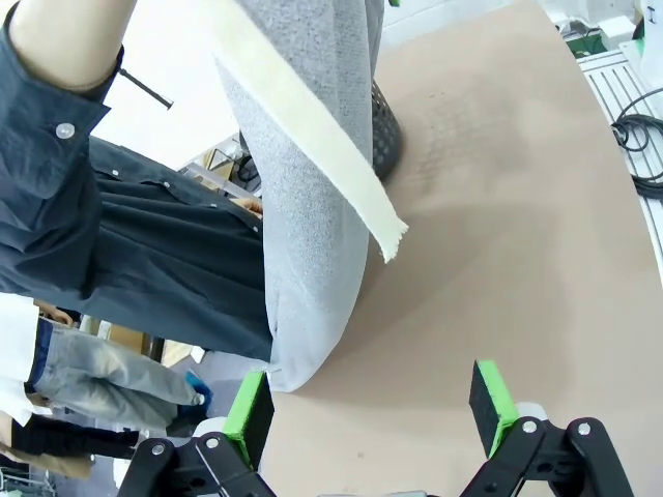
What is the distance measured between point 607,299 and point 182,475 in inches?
17.30

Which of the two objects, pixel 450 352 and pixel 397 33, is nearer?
pixel 450 352

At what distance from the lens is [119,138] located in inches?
94.52

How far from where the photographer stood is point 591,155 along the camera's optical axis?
409 millimetres

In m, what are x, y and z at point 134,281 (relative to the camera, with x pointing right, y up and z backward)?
(-0.270, -0.038, -0.467)

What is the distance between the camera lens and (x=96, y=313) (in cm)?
46.1

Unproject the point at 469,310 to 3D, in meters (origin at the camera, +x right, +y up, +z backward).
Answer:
(0.176, -0.071, -0.446)

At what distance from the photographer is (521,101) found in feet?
1.67

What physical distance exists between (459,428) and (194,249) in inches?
17.80

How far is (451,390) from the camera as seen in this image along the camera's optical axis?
0.42 m

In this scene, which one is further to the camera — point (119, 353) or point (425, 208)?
point (119, 353)

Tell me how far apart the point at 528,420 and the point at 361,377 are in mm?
431

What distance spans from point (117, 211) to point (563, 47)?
754mm

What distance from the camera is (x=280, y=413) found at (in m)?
0.56

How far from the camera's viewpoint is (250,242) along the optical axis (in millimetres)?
647

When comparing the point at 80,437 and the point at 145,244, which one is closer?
the point at 145,244

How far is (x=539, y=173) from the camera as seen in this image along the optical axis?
45.1 centimetres
